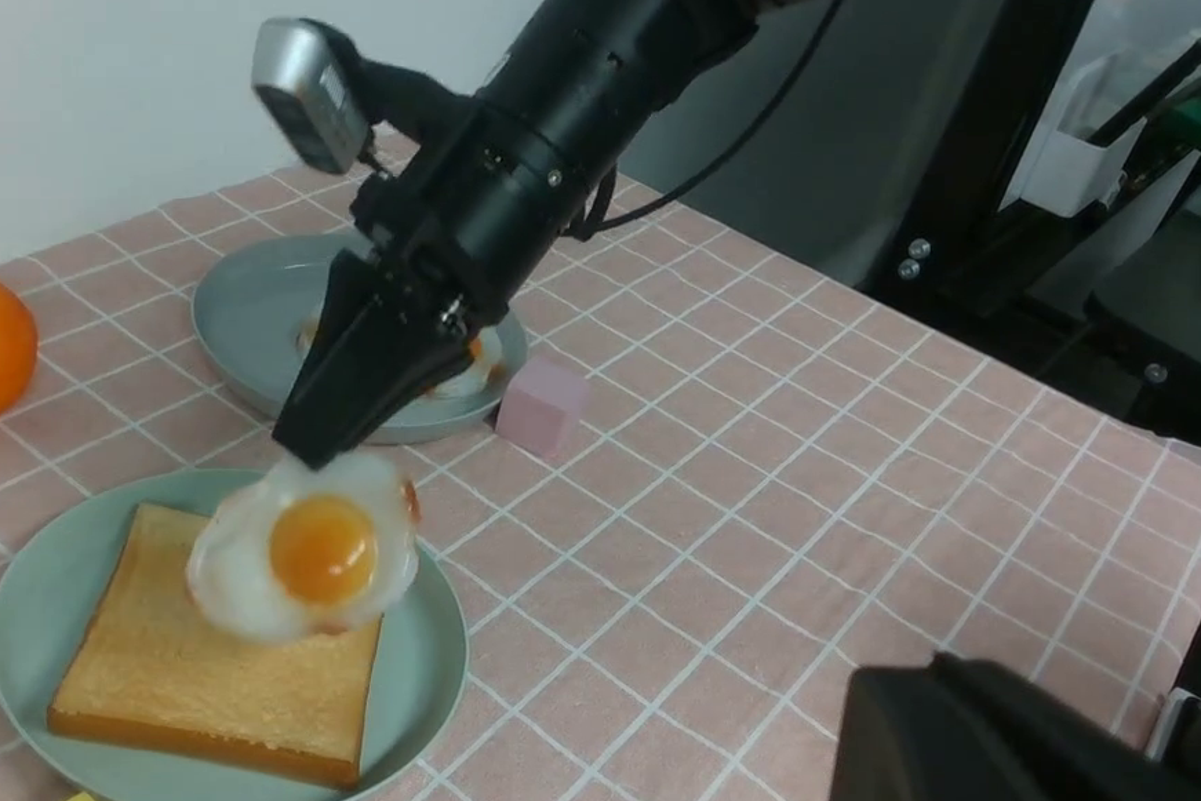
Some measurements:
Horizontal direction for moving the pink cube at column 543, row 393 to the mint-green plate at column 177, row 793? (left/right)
Left
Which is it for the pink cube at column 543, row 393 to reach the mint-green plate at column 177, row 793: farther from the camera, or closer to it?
Closer
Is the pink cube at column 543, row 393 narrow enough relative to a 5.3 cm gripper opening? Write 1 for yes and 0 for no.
1
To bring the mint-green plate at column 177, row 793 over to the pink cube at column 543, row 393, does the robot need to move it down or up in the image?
Up
